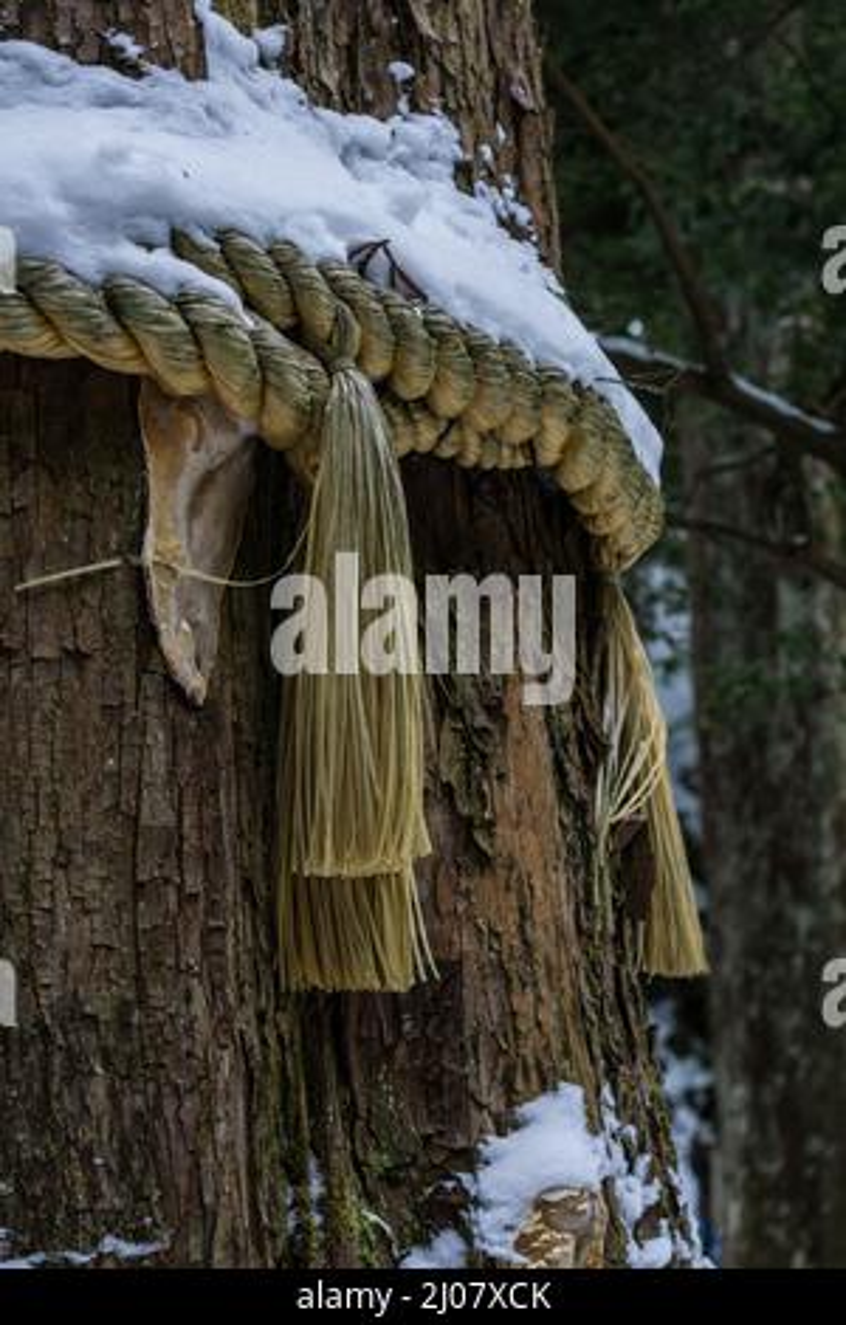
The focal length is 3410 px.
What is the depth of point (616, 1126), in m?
2.875
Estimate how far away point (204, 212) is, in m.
2.656
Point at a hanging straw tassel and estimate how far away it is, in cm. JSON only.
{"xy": [353, 734], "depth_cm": 263.9}
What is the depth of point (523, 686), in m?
2.894
